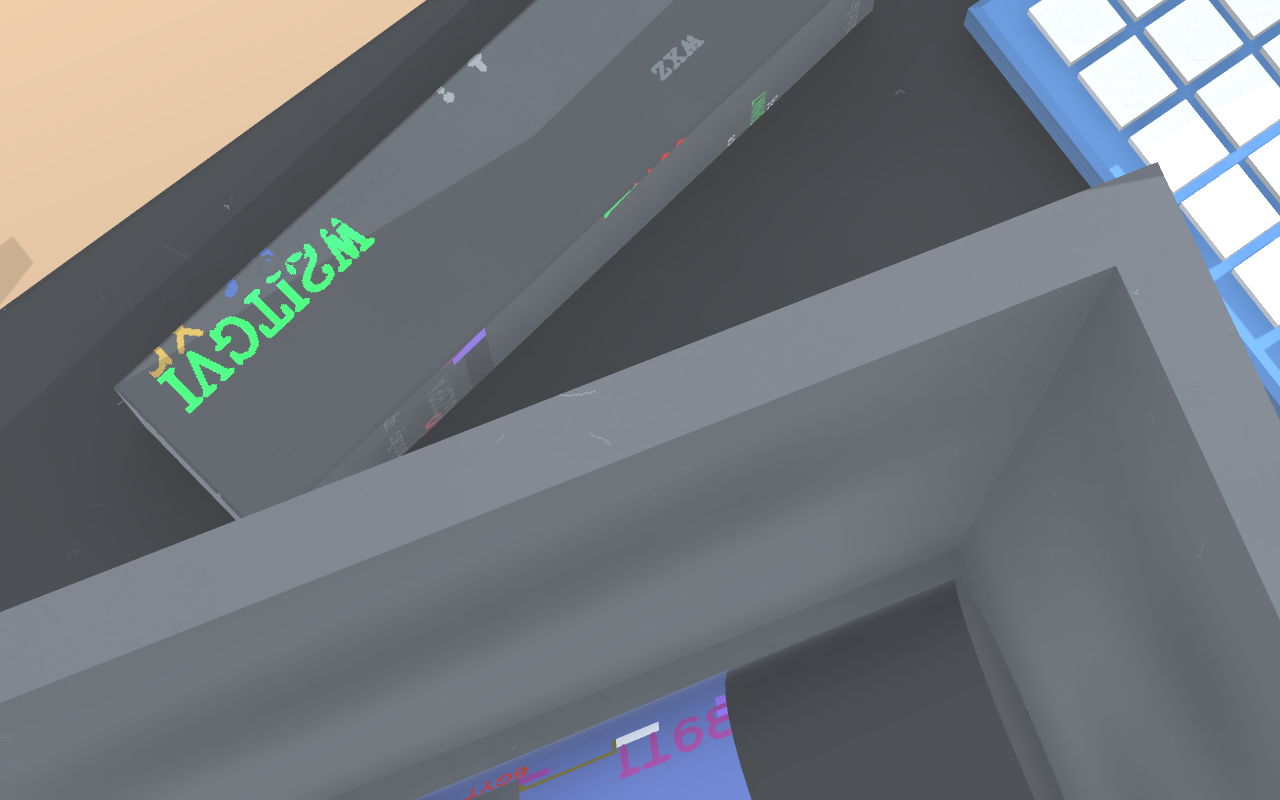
Input: Is point (816, 45) farther from the camera than point (48, 618)?
Output: Yes.
Input: Is point (590, 550) farther from the camera than point (982, 574)?
Output: No.
Input: Is point (562, 694) farther from the camera than point (348, 535)?
Output: Yes.
Input: What's the distance from my viewpoint to point (717, 605)? Roughly is fine.
Output: 544 mm.
Input: Judging from the image, how far is point (590, 550) from point (816, 45)? Roughly is fine.
Output: 214 mm.
Input: Give the 3D distance separating point (348, 535) and point (717, 605). Roughly is fine.
Output: 174 mm.
